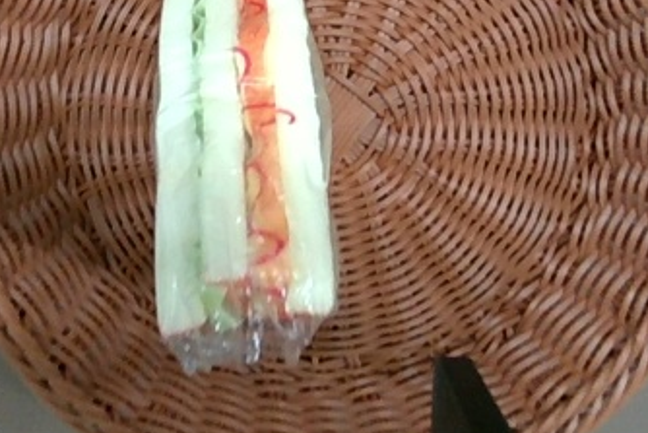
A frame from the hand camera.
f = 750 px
Starting at the middle of the photo, does the path to the basket @ x=540, y=117 head towards or away from the right border?
towards

Which side, right or left, should the arm veer to avoid clipping the basket @ x=540, y=117?
left

